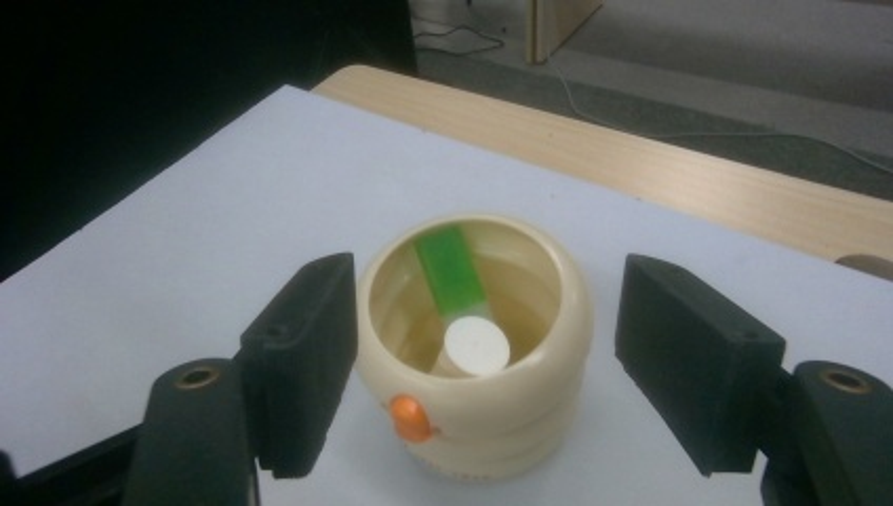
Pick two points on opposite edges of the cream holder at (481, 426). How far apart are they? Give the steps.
Physical size ≈ 12.5 cm
Opposite edges: (471, 479), (478, 216)
Size in pixels = √((478 − 471)² + (479 − 216)²) = 263 px
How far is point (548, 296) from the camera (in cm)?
19.5
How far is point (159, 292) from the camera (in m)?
0.341
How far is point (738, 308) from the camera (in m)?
0.075
